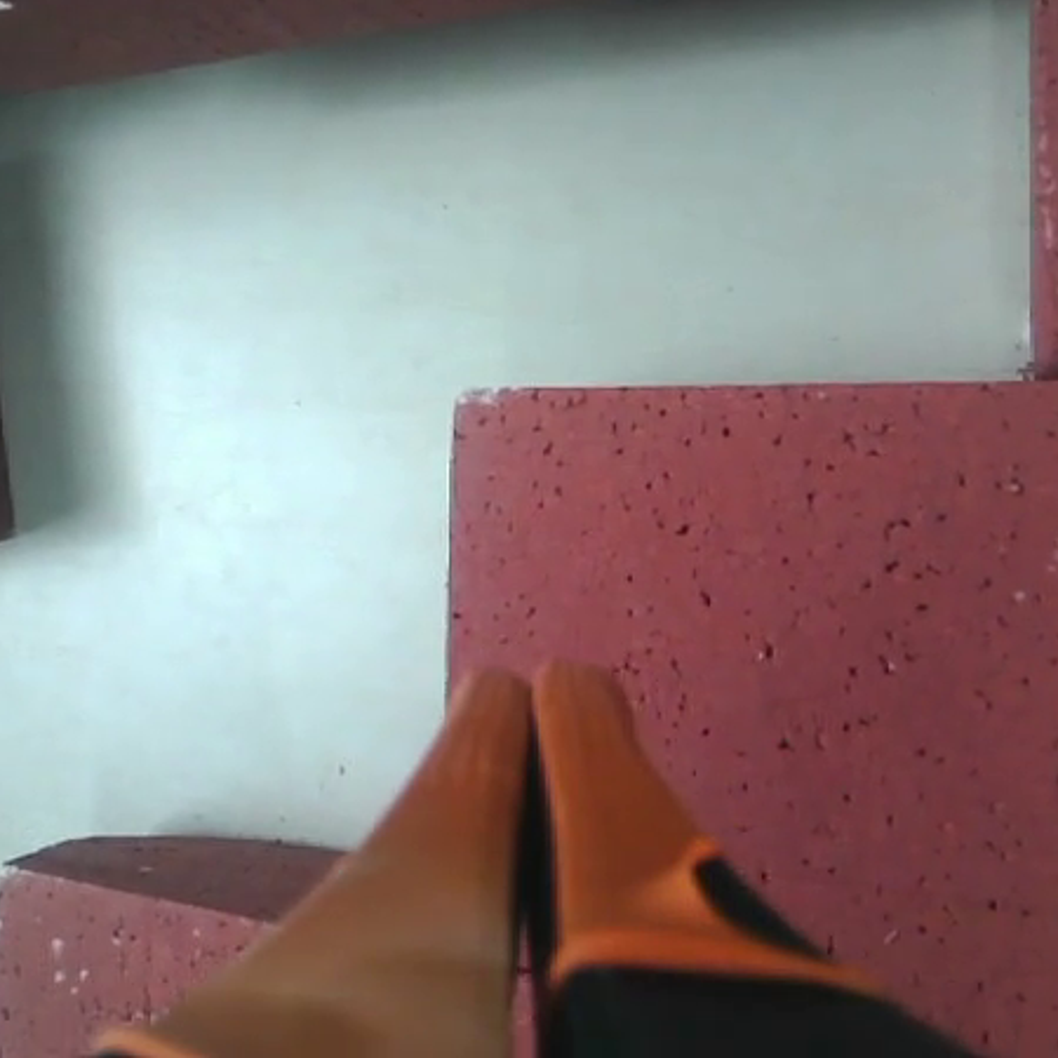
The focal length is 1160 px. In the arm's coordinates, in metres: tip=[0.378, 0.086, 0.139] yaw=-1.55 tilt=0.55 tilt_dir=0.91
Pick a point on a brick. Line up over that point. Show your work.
Brick: at (875, 661)
Going straight down, the gripper lands at: (773, 605)
Error right in the image ≈ 0.019 m
Error up in the image ≈ -0.008 m
Image right, in the arm's axes = (cos(yaw), sin(yaw)) = (cos(-1.55), sin(-1.55)) = (0.021, -1.000)
Image up, in the arm's axes = (-sin(yaw), cos(yaw)) = (1.000, 0.021)
Move = error right × image right + error up × image up = 0.019 × (0.021, -1.000) + (-0.008) × (1.000, 0.021) = (-0.008, -0.019) m
Goal = tip + move = (0.378, 0.086) + (-0.008, -0.019) = (0.370, 0.067) m
Length of the move = √((-0.008)² + (-0.019)²) = 0.021 m
Lined up to begin with (within 0.02 m)? 0.021 ≥ 0.02, so no
